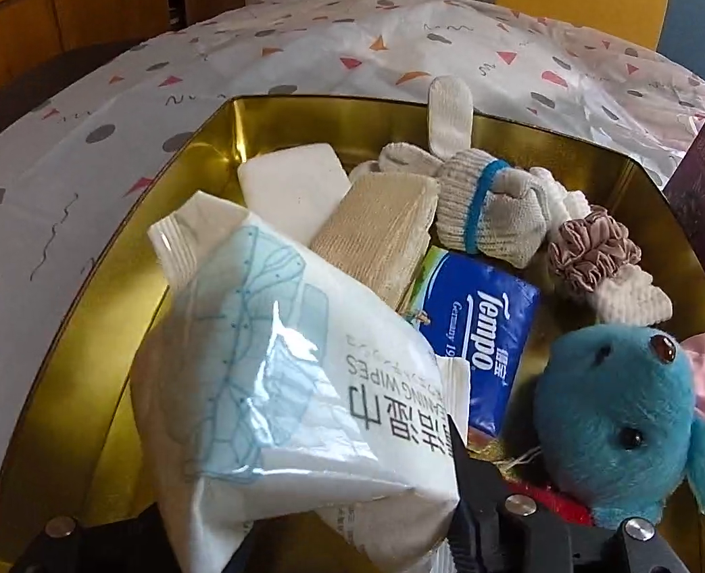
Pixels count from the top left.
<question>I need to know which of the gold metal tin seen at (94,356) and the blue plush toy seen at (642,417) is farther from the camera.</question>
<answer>the gold metal tin</answer>
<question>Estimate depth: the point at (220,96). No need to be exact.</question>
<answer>0.35 metres</answer>
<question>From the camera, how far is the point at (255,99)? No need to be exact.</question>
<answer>0.24 metres</answer>
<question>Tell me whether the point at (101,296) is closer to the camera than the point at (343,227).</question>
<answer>yes</answer>
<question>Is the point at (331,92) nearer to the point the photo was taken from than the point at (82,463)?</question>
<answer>no</answer>
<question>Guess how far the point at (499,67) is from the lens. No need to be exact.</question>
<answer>0.42 metres</answer>
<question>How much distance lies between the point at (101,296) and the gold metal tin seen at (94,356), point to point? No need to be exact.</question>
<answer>0.02 metres</answer>
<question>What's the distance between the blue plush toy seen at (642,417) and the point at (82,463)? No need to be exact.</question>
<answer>0.20 metres</answer>
